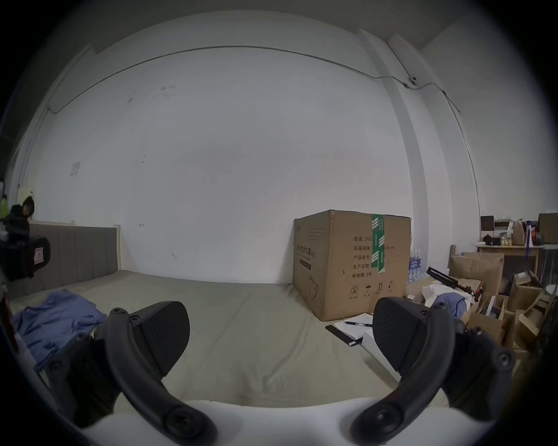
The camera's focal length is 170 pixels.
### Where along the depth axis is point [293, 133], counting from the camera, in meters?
Approximately 1.31 m

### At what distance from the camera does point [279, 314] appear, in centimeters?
Approximately 70 cm

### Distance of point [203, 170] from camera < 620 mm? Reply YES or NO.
NO

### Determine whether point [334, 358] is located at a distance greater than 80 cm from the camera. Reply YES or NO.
NO

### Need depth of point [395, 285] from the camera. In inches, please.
Approximately 28 in

